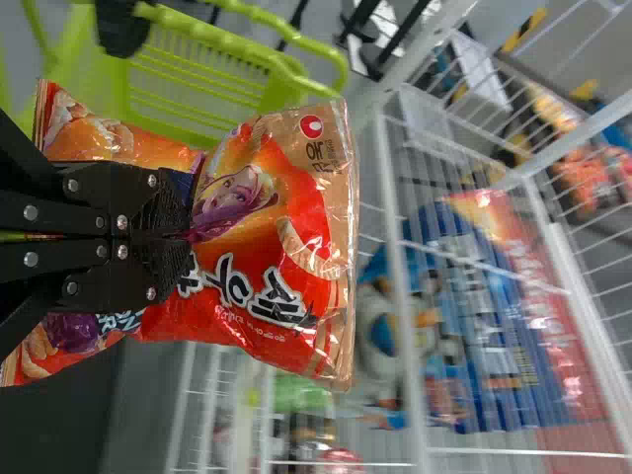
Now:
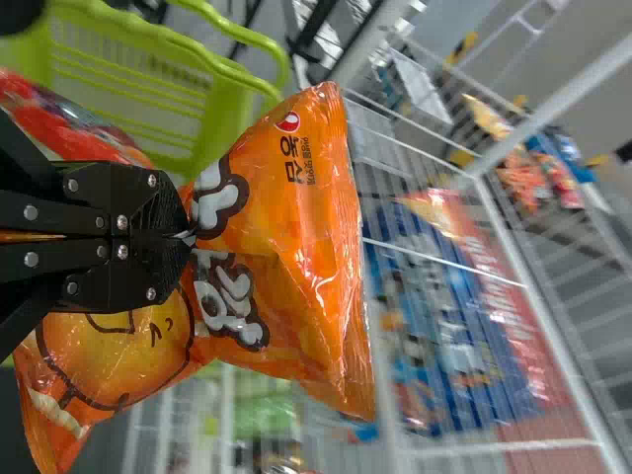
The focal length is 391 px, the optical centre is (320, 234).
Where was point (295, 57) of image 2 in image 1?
[349, 37]
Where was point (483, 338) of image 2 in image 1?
[516, 342]
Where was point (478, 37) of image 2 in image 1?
[548, 14]
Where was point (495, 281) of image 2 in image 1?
[536, 288]
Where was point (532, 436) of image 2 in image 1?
[560, 444]
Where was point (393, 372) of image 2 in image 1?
[424, 367]
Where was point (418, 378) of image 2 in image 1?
[448, 375]
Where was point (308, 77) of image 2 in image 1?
[361, 57]
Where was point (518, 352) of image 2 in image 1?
[555, 359]
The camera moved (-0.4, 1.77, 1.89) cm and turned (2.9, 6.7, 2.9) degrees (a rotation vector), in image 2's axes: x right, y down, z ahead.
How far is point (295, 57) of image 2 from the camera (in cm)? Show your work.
In image 1: (349, 37)
Lens distortion: small
Without the rotation = (349, 37) rotated by (-2.9, -6.7, -2.9) degrees = (294, 61)
Parallax in y = 61 − 57 = 4 px, too small to triangulate
Estimated depth ≈ 251.7 cm
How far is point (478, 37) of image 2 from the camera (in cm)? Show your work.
In image 1: (548, 14)
Lens distortion: small
Without the rotation = (548, 14) rotated by (-2.9, -6.7, -2.9) degrees = (476, 41)
Parallax in y = 41 − 37 = 4 px, too small to triangulate
Estimated depth ≈ 209.1 cm
